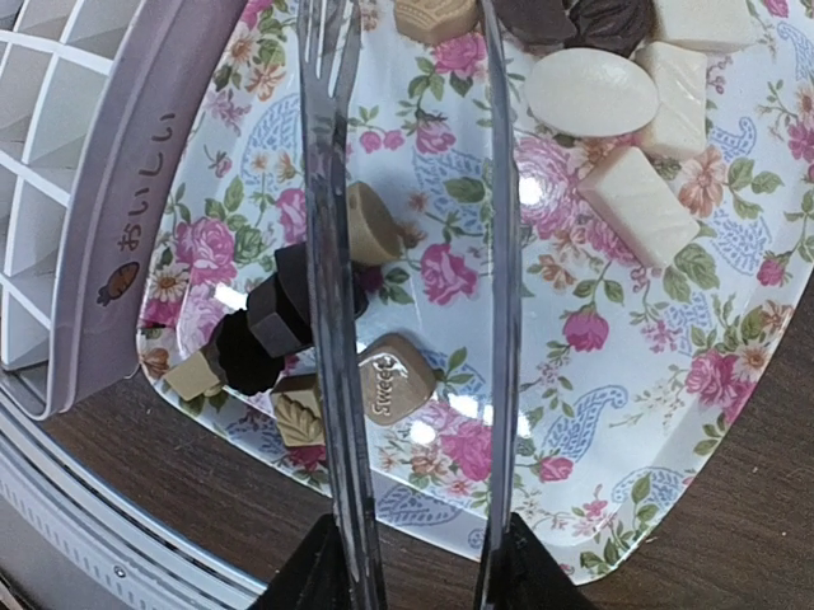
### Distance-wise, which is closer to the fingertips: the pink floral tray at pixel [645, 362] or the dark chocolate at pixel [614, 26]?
the pink floral tray

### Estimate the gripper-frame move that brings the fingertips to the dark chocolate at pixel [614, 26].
5.8 cm right; 12.1 cm up; 6.2 cm forward

